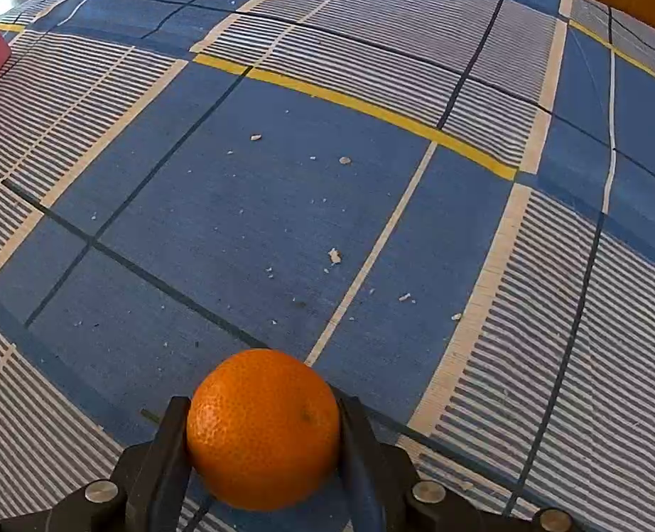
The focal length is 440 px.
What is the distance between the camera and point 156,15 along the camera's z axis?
0.746 ft

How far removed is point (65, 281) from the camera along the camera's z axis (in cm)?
14.4

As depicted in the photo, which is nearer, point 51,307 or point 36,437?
point 36,437

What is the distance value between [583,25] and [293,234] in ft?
0.809

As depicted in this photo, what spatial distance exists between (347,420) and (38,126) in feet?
0.687

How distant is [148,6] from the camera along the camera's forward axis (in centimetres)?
23.4

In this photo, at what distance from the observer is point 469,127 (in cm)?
17.7

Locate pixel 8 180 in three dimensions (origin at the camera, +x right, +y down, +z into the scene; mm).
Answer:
(-153, -45, 169)

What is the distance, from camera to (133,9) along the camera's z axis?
0.233 m

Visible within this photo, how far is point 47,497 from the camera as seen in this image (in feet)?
0.347

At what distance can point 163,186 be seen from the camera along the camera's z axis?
0.540ft

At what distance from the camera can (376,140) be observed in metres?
0.173

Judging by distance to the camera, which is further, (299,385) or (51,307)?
(51,307)

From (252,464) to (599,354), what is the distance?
0.399ft

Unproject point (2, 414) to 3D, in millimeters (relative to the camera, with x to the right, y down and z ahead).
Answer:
(-115, 53, 117)

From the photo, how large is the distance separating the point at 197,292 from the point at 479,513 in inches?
4.32

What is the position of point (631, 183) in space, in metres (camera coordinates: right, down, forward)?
(0.142, -0.039, 0.164)

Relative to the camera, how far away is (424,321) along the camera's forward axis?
0.138 meters

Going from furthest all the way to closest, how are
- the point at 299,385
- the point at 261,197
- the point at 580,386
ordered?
the point at 261,197, the point at 580,386, the point at 299,385

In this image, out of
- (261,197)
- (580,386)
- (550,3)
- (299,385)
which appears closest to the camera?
(299,385)

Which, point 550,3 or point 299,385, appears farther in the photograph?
point 550,3

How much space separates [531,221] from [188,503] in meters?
0.153

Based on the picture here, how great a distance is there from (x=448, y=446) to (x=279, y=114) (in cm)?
14.6
